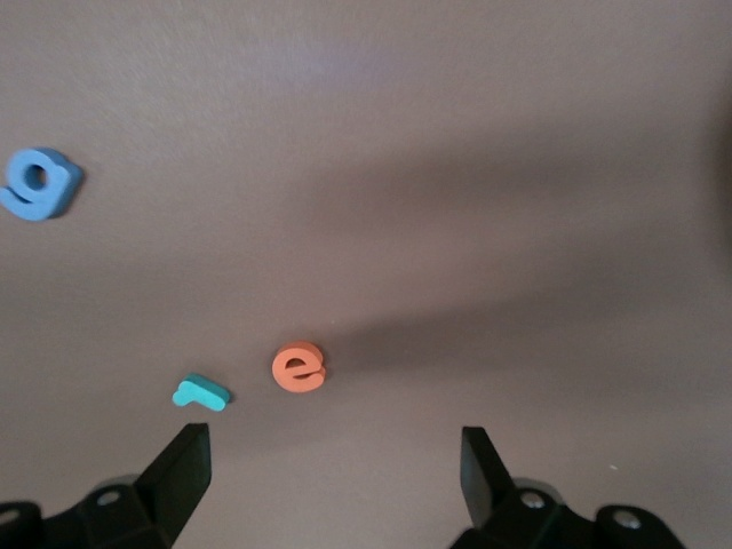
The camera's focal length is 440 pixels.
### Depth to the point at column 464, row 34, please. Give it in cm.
around 17.9 cm

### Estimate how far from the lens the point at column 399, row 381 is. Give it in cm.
around 23.3 cm

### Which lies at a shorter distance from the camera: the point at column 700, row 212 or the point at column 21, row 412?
the point at column 700, row 212

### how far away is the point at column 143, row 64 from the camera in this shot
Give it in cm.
around 18.4 cm

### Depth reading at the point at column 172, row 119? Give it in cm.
around 19.1 cm

